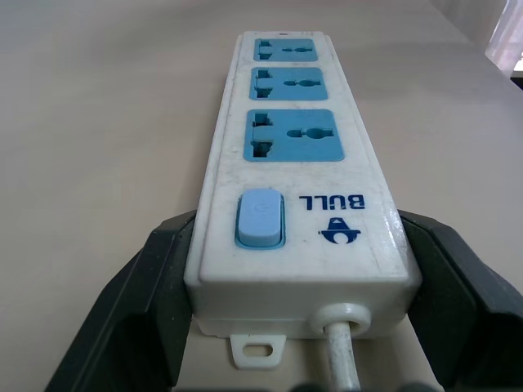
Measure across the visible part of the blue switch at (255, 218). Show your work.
Physical size ~ 1.1 cm
Endpoints: (238, 218), (282, 218)
Apparent size = 282 - 238 = 44 px
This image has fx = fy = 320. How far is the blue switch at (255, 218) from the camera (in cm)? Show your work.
Distance from the camera = focal length * physical size / apparent size = 320 * 1.1 / 44 = 8.0 cm
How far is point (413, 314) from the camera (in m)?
0.08
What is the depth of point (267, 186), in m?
0.09
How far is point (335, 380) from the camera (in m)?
0.07
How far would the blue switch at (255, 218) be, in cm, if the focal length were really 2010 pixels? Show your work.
Distance from the camera = focal length * physical size / apparent size = 2010 * 1.1 / 44 = 50.2 cm
